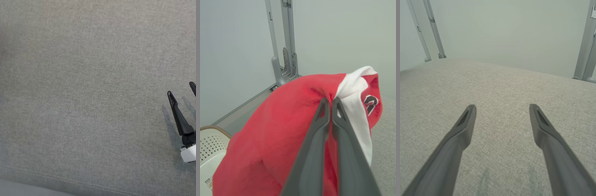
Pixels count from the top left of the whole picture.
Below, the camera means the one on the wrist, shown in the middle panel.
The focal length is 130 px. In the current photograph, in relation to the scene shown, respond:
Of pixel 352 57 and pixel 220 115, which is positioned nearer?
pixel 352 57

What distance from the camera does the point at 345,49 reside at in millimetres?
620

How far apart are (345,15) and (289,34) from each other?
35.7 cm

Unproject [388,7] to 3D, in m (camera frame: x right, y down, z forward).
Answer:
(0.328, -0.336, 0.414)

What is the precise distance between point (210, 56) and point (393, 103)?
0.647 meters

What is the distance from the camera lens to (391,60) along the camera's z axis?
0.498m

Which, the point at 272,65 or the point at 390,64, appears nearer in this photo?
the point at 390,64

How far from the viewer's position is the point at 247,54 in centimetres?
66.2

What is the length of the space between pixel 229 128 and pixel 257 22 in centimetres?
54.8

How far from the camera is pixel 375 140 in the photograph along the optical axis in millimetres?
245

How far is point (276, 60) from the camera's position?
0.810 meters

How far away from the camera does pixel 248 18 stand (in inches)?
23.23

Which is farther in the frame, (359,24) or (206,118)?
(206,118)

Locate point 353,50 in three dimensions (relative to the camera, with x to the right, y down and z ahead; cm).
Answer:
(26.4, -22.7, 59.3)

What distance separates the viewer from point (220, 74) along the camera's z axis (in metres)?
0.612

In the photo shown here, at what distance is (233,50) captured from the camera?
1.992 feet

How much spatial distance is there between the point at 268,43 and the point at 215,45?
9.89 inches
